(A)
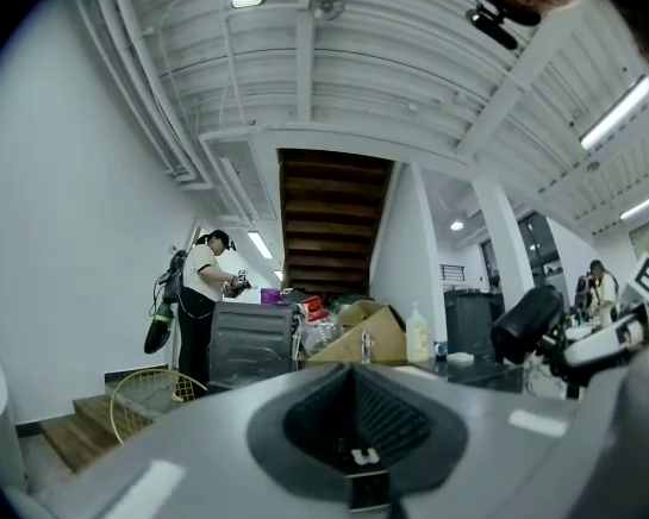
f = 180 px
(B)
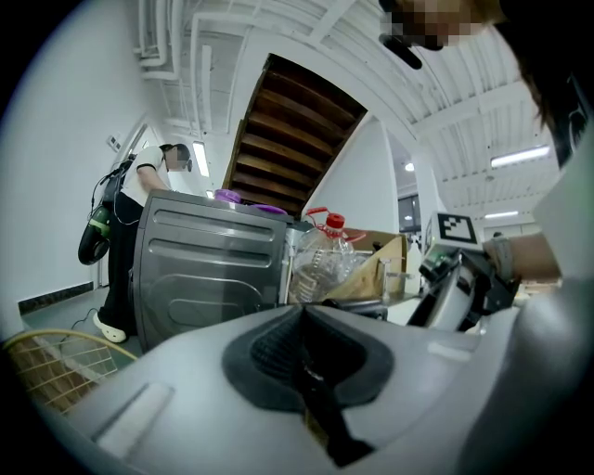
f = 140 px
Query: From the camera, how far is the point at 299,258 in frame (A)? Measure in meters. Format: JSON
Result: {"estimate_m": 2.64}
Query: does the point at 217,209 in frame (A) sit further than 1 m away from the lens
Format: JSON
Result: {"estimate": true}
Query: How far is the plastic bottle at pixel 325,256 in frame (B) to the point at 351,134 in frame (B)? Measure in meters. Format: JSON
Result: {"estimate_m": 1.79}
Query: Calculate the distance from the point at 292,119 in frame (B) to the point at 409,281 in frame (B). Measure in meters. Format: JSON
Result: {"estimate_m": 1.86}
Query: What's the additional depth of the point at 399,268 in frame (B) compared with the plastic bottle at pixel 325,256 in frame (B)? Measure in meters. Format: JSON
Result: {"estimate_m": 0.16}
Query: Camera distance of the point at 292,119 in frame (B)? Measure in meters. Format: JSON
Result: {"estimate_m": 1.32}
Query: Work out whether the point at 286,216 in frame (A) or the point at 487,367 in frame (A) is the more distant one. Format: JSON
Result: {"estimate": "point at 286,216 in frame (A)"}
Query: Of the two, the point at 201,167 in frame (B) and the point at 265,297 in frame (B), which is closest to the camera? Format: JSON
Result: {"estimate": "point at 265,297 in frame (B)"}
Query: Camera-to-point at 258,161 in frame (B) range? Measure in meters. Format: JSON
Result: {"estimate_m": 1.65}
